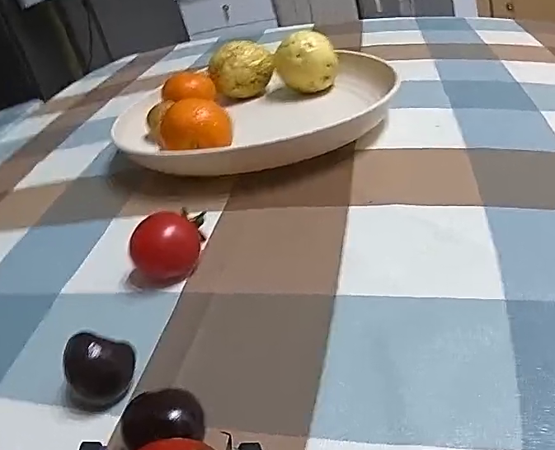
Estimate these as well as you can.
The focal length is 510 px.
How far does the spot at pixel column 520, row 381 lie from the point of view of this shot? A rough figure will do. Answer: 148 mm.
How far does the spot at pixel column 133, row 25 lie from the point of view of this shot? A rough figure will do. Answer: 2288 mm.
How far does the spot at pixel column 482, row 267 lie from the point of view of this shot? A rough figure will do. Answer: 196 mm.
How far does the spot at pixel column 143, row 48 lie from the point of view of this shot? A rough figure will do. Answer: 2357 mm.
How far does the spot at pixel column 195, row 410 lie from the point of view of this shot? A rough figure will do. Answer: 137 mm.
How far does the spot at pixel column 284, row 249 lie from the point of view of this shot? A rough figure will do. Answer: 226 mm.
